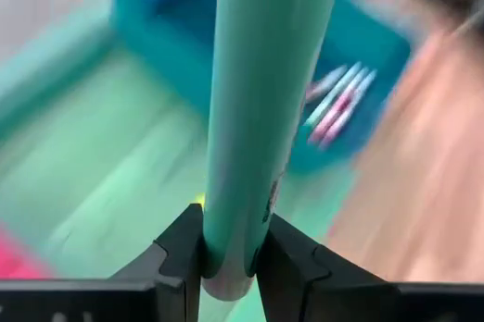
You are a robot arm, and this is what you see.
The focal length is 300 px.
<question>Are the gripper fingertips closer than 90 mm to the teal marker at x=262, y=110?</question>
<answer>Yep.</answer>
